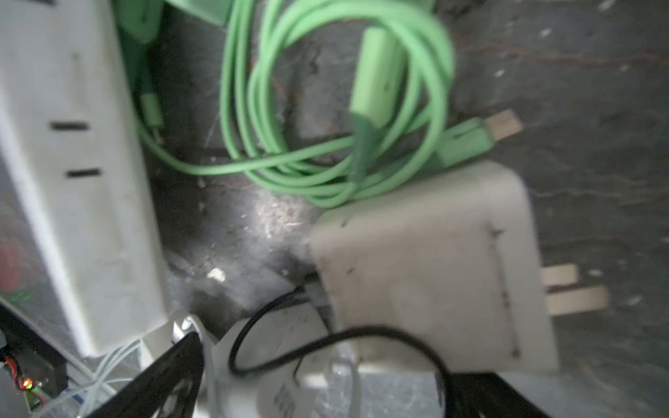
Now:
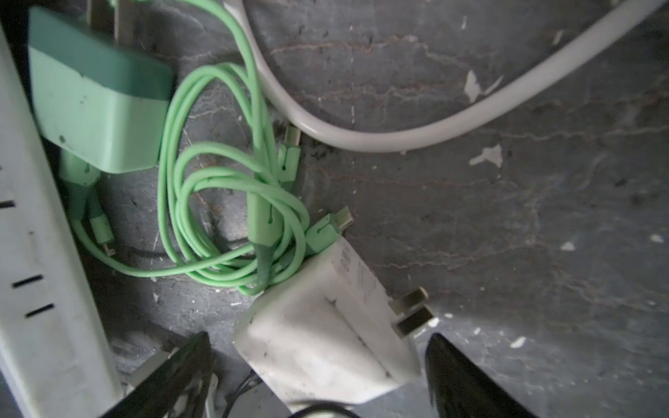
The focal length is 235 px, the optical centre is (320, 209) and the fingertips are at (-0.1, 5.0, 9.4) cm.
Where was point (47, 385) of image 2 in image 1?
[90, 274]
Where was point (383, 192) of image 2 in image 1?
[548, 74]
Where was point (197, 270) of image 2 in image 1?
[259, 168]
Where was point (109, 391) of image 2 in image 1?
[158, 302]
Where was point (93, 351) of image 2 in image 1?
[143, 248]
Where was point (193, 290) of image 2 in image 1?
[245, 202]
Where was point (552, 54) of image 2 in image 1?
out of view
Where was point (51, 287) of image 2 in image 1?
[99, 145]
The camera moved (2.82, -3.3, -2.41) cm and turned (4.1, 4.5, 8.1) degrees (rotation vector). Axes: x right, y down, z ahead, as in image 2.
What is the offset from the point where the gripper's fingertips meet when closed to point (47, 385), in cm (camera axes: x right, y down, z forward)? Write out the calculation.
In image 1: (90, 274)
Lens distortion: small, but non-square pixels can throw off triangulation
Depth ≈ 10.3 cm
Right of the camera ≈ -12.0 cm
Down from the camera ≈ 7.3 cm
Offset = (right, down, depth) − fingertips = (-12.0, 7.3, 10.3) − (-0.1, 5.0, 9.4) = (-11.9, 2.3, 0.9) cm
If I closed now, would that point be between the fingertips? no
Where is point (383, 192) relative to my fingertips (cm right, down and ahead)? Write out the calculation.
In image 1: (548, 74)
Lens distortion: small
With the camera's turn undone = (548, 74) rotated by (-4.1, -4.5, -8.1) degrees = (489, 77)
Parallax in y = 77 − 192 = -115 px
Pixels from centre = 77 − 209 = -132 px
Depth = (focal length × move down − pixels from centre × move ahead) / parallax = (235 × (-3.3) − (-132) × (-2.41)) / (-115) = (-775.5 − 318.12) / (-115) = -1093.62 / (-115) = 9.5 cm
Right of the camera = (x − centre x) × depth / focal length = (383 − 320) × 9.5 / 235 = 2.5 cm
Down from the camera = (y − centre y) × depth / focal length = (192 − 209) × 9.5 / 235 = -0.7 cm
Offset = (right, down, depth) − fingertips = (2.5, -0.7, 9.5) − (-0.1, 5.0, 9.4) = (2.6, -5.7, 0.1) cm
If I closed now, would that point be between the fingertips? no
